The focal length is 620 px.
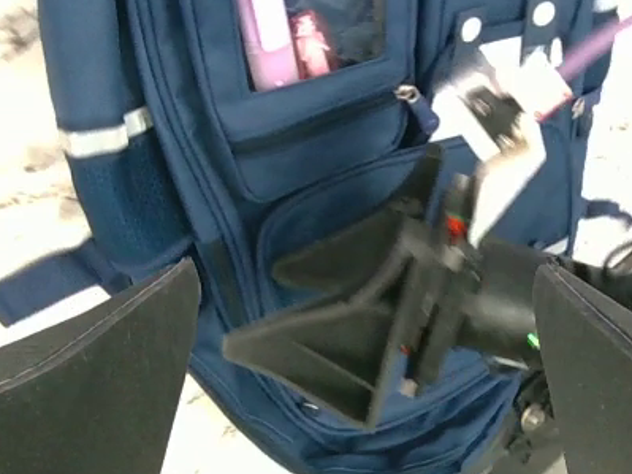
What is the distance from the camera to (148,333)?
0.409 feet

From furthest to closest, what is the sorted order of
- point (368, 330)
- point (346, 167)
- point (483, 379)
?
1. point (483, 379)
2. point (346, 167)
3. point (368, 330)

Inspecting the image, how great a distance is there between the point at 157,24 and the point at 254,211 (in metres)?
0.109

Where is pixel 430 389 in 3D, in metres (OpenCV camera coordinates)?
(0.075, 0.100, 0.408)

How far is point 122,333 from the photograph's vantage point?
0.113 meters

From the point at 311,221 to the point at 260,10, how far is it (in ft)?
0.394

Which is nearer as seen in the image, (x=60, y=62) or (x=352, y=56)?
(x=60, y=62)

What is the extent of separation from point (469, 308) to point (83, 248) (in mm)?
211

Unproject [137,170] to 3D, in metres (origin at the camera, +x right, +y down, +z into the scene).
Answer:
(-0.086, -0.033, 0.313)

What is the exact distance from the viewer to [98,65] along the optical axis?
0.282 meters

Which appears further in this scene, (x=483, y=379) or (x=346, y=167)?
(x=483, y=379)

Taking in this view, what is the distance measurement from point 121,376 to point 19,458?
2.9 cm

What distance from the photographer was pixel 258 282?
35.7 centimetres

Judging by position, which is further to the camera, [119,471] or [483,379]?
[483,379]

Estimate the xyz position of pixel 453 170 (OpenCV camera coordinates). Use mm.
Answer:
(87, -42, 381)

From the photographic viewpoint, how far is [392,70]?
345 millimetres

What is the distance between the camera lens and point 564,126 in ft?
1.431

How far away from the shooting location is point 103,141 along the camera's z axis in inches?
11.67

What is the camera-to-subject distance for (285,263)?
14.06 inches

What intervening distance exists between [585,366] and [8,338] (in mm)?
319

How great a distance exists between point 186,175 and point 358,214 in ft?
0.346

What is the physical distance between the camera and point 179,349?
5.65 inches

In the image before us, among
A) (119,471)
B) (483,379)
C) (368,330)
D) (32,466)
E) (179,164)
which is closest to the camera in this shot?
(32,466)
